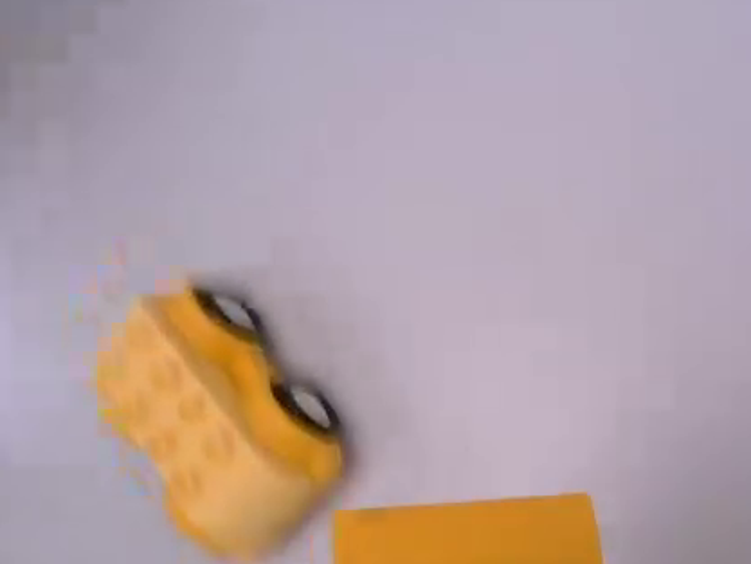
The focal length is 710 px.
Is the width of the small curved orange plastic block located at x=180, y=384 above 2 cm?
yes

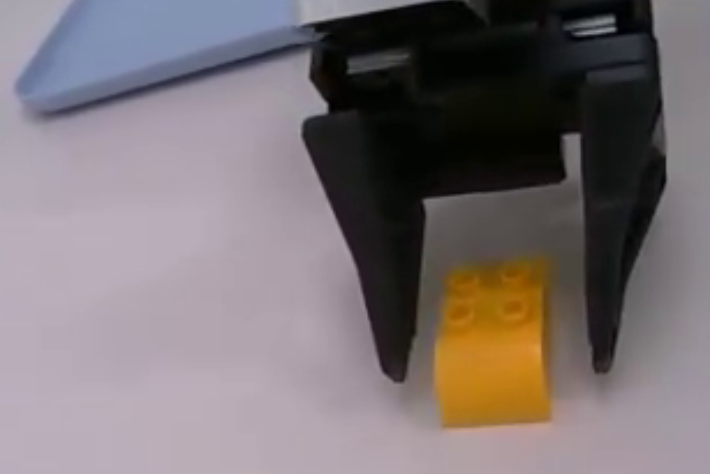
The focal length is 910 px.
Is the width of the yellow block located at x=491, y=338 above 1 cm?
yes

